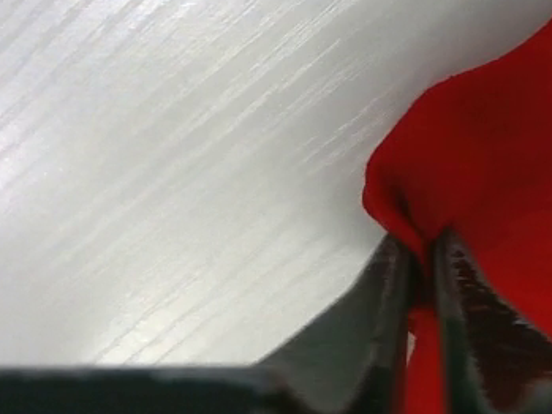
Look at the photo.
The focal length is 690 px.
- At what distance from the camera does the spot at column 201, row 323 appear? Use m. Tell me briefly.
- About 0.169 m.
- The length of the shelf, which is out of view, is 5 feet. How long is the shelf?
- The shelf is 5 feet long.
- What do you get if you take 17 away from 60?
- It's 43
- What's the depth of the table @ column 67, row 21 in this frame? Use m. Answer in a sentence.
- I'd say 0.137 m.
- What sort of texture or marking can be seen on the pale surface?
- It has fine diagonal streaks that look like wood grain.
- Estimate the distance from the camera to the spot at column 223, row 326. Use m. Answer in a sentence.
- The camera is 0.169 m from the spot at column 223, row 326.
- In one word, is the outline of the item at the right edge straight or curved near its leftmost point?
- Curved
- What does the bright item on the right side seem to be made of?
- It seems to be made of soft fabric.
- Please report the distance between the lens and the spot at column 364, row 240. Use m. Tell me briefly.
- About 0.151 m from the camera.
